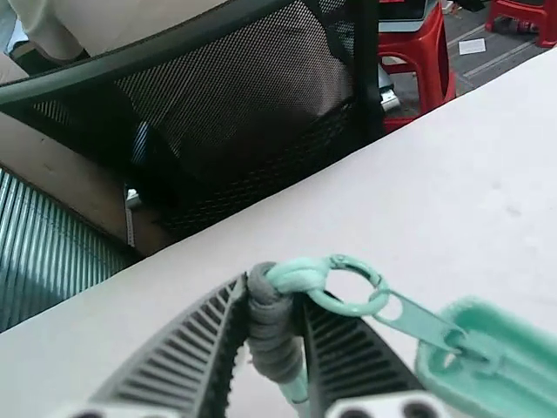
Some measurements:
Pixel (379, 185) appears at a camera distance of 34.4cm.
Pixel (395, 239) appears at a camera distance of 31.5cm.
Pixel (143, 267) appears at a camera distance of 36.4cm.
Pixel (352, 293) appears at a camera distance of 30.2cm.
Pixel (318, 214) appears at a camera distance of 34.5cm.
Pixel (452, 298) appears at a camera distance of 28.1cm.
